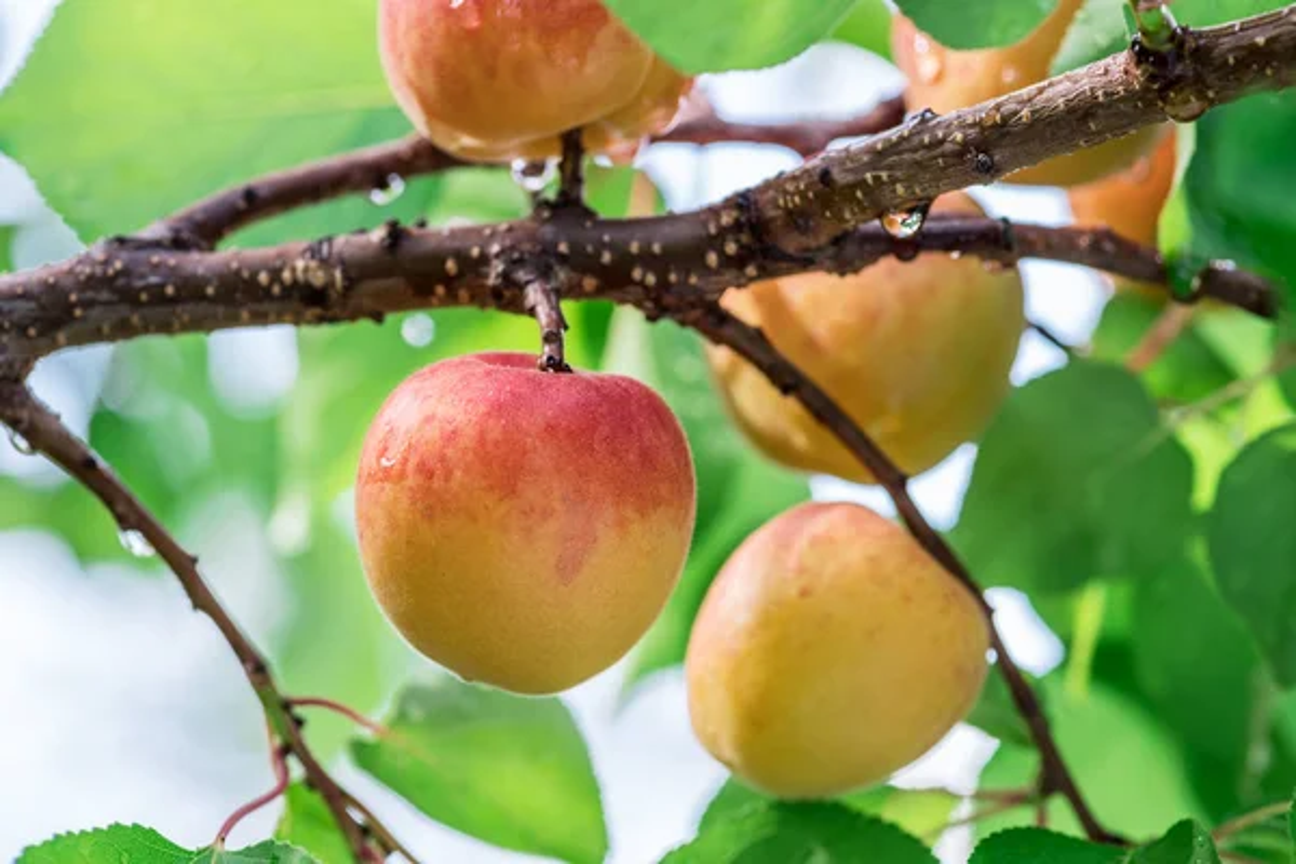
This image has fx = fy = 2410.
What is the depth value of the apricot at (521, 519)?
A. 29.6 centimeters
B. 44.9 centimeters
A
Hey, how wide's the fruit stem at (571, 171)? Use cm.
0.3 centimeters.
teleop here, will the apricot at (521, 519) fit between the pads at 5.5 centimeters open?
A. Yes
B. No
A
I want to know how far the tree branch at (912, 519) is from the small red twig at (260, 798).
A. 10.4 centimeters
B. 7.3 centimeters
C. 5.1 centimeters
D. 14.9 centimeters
A
